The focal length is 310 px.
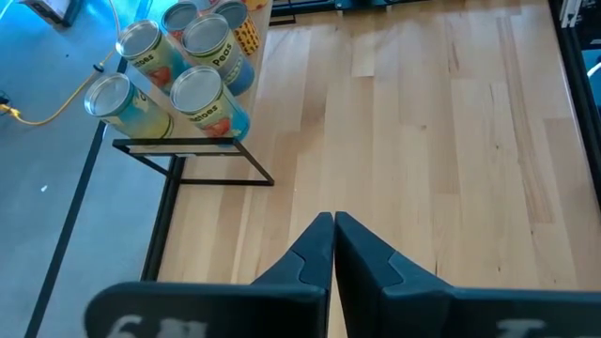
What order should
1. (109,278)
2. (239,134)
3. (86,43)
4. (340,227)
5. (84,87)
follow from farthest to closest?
(86,43) → (84,87) → (109,278) → (239,134) → (340,227)

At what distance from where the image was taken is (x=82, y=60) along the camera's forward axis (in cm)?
217.2

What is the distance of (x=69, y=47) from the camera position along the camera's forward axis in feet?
7.41

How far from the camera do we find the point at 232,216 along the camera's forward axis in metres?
0.57

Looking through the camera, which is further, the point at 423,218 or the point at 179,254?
the point at 179,254

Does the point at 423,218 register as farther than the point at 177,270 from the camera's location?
No

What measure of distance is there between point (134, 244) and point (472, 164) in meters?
1.59

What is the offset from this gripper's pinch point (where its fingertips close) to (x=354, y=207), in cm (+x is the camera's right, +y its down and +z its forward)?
(7.9, 4.1, 41.6)

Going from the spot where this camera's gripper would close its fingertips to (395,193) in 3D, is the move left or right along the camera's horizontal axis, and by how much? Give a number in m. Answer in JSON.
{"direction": "right", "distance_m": 0.148}

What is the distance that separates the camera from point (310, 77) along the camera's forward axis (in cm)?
64.4

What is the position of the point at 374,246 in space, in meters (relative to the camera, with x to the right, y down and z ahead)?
(0.018, 0.019, 0.076)

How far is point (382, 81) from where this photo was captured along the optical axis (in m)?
0.60

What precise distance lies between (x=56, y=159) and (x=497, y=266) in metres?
2.33

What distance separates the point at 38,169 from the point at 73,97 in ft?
1.74

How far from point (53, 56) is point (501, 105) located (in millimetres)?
2906

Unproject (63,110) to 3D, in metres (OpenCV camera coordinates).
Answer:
(-1.615, -0.417, 2.026)

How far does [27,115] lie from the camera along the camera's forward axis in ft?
6.83

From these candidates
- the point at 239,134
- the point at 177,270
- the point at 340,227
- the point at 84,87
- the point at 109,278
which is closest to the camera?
the point at 340,227

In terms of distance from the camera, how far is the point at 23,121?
2.07 metres

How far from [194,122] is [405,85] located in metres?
0.41

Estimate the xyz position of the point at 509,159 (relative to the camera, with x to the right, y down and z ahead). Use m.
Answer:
(0.341, -0.022, 0.498)

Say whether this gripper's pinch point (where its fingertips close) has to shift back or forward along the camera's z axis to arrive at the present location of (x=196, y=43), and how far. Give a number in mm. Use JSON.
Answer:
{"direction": "forward", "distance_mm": 294}

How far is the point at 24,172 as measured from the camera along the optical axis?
6.208ft

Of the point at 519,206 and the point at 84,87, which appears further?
the point at 84,87

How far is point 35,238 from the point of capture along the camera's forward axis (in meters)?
1.69

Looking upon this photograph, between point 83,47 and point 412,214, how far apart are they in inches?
105.81

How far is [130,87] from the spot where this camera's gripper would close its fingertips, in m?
0.40
